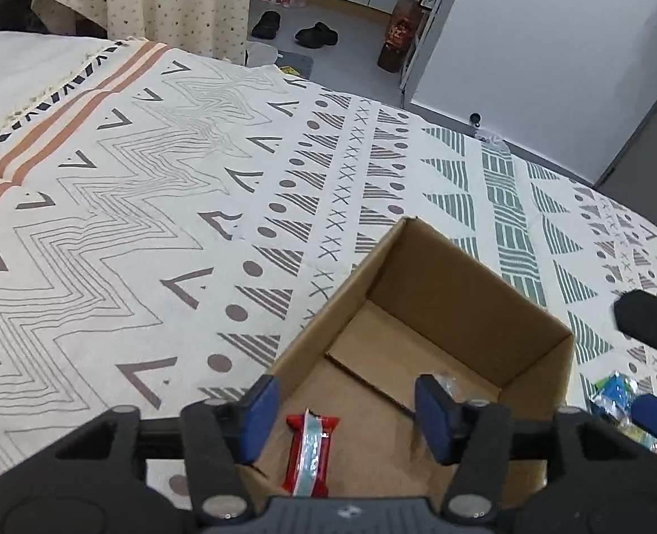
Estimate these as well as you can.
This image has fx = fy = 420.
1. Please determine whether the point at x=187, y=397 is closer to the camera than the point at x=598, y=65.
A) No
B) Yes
B) Yes
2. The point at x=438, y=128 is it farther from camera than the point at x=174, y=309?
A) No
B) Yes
B) Yes
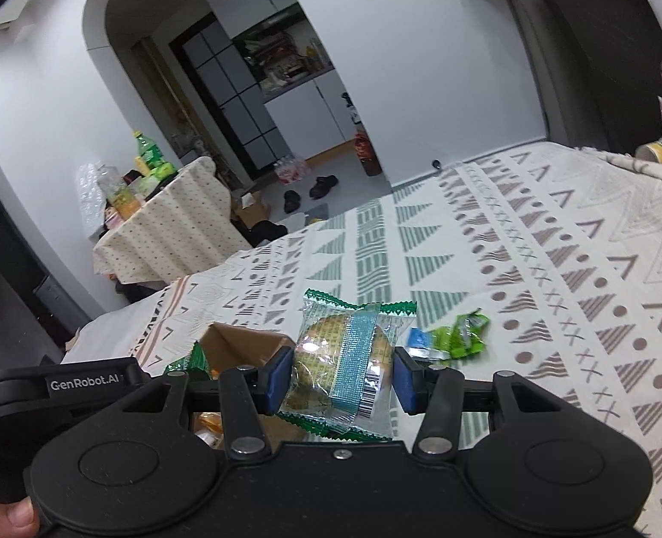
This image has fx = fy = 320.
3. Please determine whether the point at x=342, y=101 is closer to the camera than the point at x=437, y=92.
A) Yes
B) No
B) No
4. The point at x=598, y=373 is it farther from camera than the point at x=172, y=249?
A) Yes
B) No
B) No
